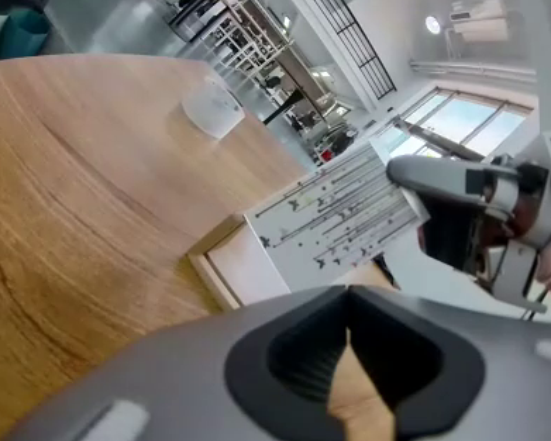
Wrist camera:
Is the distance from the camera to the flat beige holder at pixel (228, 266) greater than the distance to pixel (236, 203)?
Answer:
No
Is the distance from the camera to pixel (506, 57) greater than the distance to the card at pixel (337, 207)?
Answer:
Yes
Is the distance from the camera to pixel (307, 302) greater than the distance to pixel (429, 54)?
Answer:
No
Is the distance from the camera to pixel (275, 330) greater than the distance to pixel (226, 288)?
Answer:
No
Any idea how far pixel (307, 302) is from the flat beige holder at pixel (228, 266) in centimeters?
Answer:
11.3 cm
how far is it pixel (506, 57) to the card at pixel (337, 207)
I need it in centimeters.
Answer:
537.7 cm
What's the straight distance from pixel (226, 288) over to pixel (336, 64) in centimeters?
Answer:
606.8 cm
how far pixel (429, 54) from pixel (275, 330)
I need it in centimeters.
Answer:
690.1 cm
